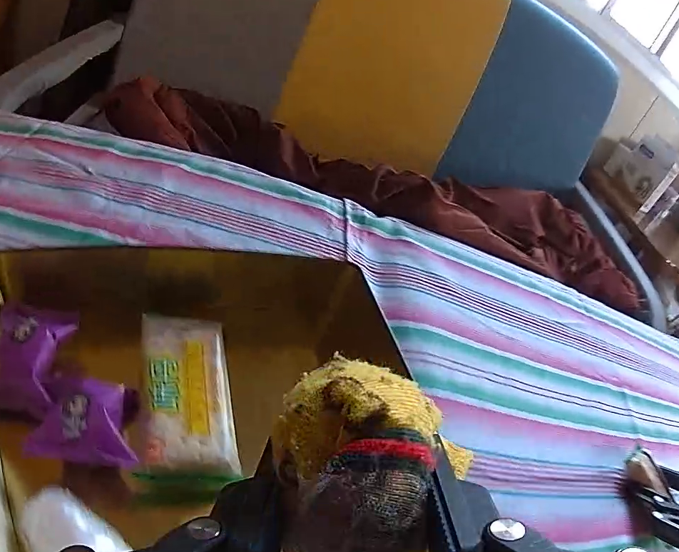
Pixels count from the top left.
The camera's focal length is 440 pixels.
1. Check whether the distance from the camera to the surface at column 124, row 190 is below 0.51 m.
yes
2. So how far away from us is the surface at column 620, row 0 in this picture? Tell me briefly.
It's roughly 0.991 m from the lens.
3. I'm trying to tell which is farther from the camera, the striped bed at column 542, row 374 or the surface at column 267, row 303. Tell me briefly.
The striped bed at column 542, row 374 is further.
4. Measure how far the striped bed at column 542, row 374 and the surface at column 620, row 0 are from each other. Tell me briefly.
1.378 m
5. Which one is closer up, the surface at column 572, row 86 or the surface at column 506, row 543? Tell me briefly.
That's the surface at column 506, row 543.
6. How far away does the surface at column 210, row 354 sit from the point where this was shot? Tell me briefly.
It's roughly 0.236 m from the lens.
